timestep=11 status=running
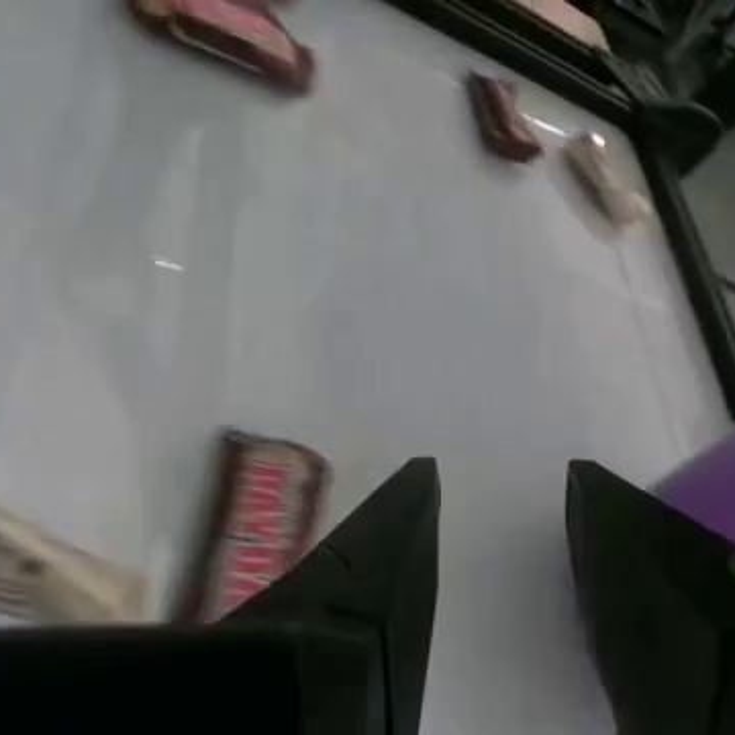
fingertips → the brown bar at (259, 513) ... 11.9 cm.
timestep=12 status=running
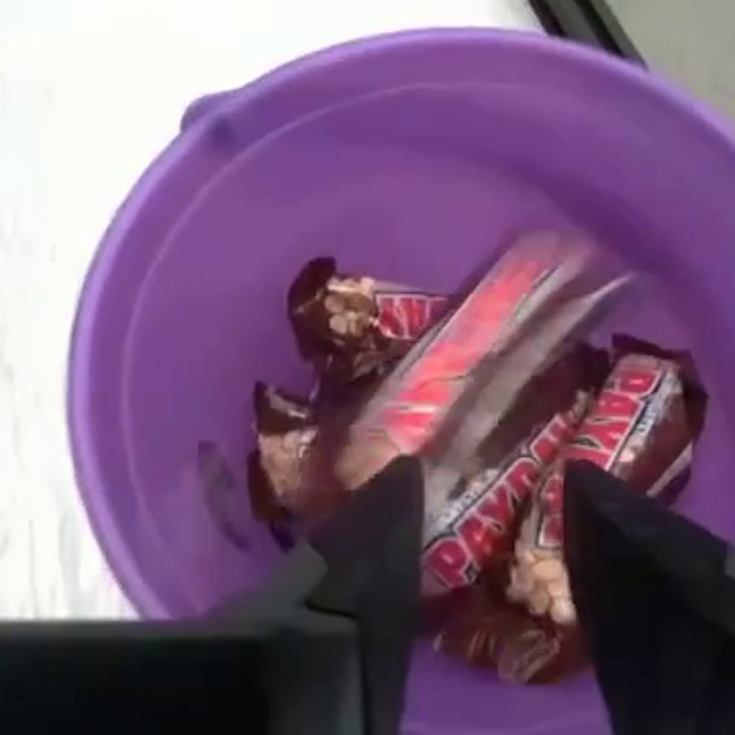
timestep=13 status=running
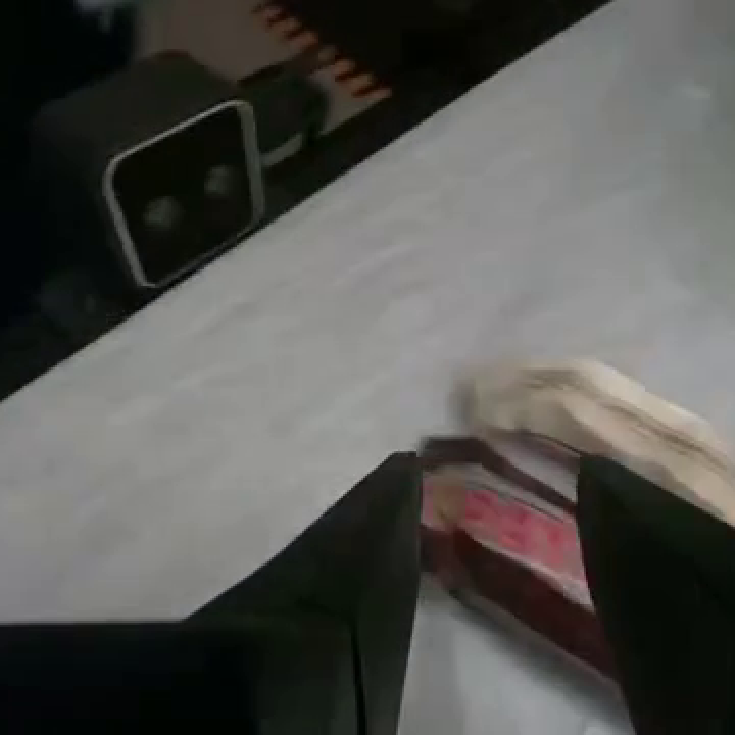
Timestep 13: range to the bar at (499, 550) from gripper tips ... 3.5 cm.
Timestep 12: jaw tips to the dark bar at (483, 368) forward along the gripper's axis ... 5.6 cm.
